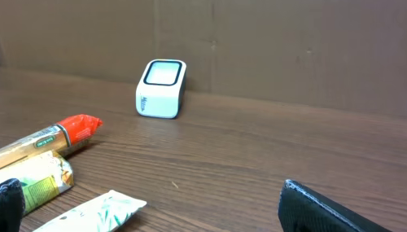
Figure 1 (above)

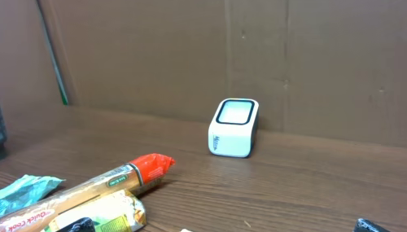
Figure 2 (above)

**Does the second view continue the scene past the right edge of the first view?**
No

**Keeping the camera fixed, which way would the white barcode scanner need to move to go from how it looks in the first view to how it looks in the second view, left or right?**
Right

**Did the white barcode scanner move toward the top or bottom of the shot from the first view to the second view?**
Bottom

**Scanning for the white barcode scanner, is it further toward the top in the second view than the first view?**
No

